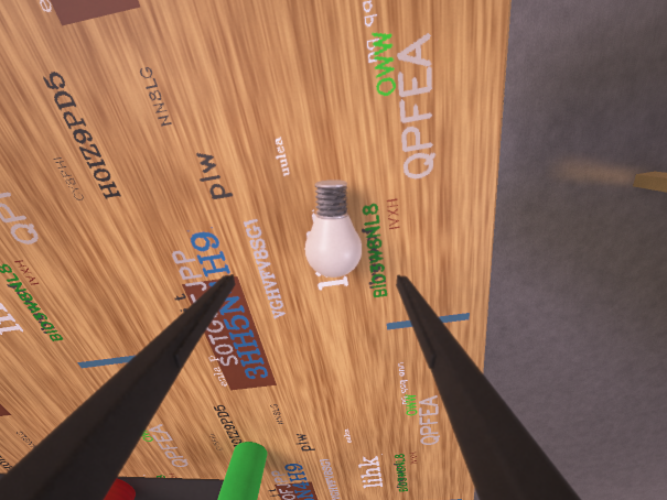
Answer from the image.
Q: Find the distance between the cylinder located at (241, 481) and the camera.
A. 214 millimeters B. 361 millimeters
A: A.
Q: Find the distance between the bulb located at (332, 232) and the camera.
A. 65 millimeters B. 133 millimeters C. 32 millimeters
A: B.
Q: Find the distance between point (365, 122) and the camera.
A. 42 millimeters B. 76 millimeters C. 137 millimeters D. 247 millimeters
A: C.
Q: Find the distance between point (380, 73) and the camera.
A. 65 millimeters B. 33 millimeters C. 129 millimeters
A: C.
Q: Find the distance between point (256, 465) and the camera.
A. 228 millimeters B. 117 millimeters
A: A.
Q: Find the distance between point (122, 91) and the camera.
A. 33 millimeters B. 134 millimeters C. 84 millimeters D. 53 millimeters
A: B.
